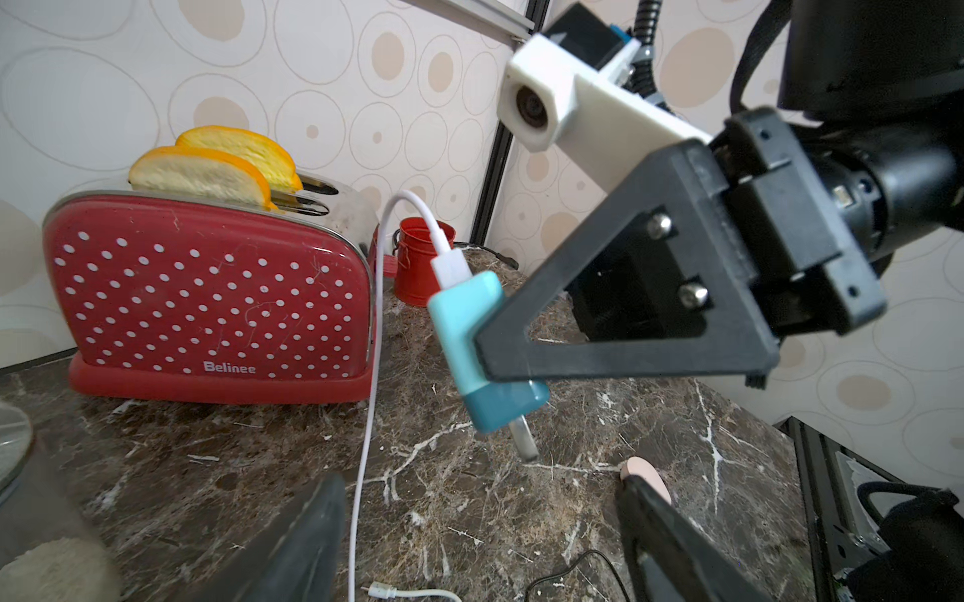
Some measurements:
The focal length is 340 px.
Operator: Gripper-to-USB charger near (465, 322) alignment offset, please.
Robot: 0.4 centimetres to the left, 3.4 centimetres up
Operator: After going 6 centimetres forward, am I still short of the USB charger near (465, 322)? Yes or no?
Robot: no
